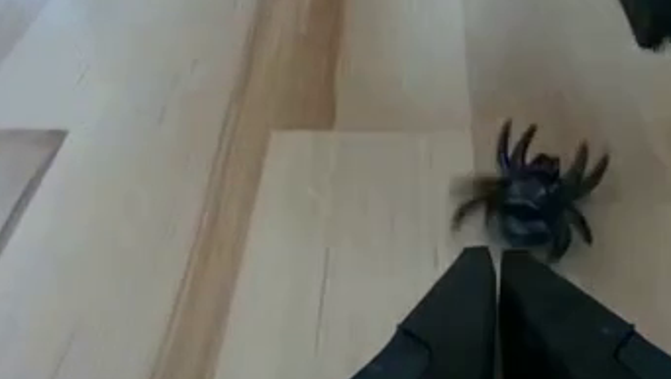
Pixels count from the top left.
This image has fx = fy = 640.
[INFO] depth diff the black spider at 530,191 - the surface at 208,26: -5.2 cm
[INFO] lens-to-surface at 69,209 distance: 13.1 cm
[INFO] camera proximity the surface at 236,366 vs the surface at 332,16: the surface at 236,366
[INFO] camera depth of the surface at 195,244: 12.2 cm
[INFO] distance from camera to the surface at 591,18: 16.0 cm
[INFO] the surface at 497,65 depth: 15.0 cm
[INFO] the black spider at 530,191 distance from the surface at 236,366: 6.0 cm
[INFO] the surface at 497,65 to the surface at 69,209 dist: 9.8 cm
